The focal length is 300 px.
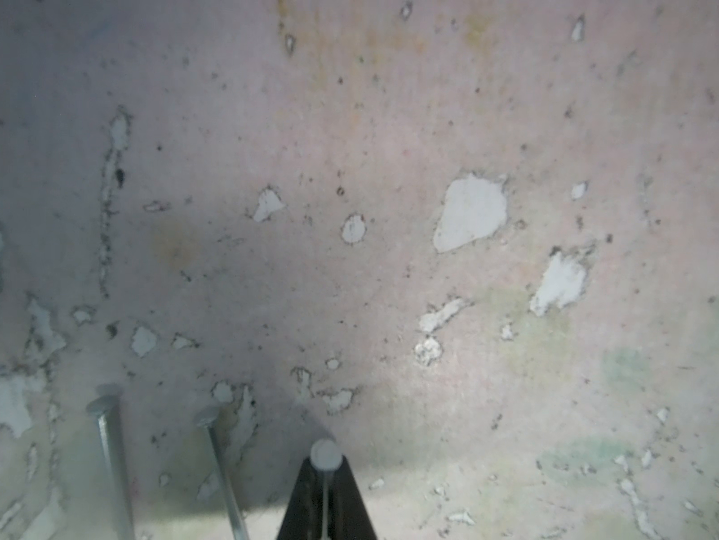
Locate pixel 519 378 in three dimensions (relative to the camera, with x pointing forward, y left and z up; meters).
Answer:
(0.099, -0.049, -0.032)

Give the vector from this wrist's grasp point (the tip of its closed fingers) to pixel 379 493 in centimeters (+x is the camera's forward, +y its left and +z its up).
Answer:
(0.5, -1.8, -1.2)

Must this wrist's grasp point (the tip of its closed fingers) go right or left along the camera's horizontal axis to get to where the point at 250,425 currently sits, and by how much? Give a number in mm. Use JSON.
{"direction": "left", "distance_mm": 21}

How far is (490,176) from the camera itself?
8.5cm

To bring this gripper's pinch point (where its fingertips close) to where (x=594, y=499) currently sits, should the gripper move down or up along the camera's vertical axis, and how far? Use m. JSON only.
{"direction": "down", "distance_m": 0.021}

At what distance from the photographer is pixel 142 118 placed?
6.5 centimetres

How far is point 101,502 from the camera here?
3.07 inches

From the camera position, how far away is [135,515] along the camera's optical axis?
0.081 meters

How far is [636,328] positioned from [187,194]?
135 mm

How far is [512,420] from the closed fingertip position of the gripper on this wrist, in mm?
62

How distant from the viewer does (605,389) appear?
0.347ft

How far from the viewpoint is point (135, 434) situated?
0.252ft

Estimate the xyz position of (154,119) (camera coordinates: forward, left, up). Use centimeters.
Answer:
(6.6, 4.7, 3.2)

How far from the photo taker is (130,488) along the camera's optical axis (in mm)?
79

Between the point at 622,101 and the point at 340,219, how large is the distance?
77 millimetres

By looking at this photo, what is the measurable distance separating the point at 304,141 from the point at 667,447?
0.154 m

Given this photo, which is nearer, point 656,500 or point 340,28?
point 340,28

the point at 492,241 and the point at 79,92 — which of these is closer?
the point at 79,92

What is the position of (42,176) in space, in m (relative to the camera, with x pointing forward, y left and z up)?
(0.063, 0.074, 0.020)

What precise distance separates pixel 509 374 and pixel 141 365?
0.353 feet

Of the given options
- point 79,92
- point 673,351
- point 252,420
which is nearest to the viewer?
point 79,92

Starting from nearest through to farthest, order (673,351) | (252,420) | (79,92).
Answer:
(79,92)
(252,420)
(673,351)

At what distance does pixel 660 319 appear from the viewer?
10.5cm

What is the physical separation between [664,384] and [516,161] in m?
0.089

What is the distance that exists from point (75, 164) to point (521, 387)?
13.4 cm

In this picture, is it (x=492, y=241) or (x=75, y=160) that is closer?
(x=75, y=160)

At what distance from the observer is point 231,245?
74 mm
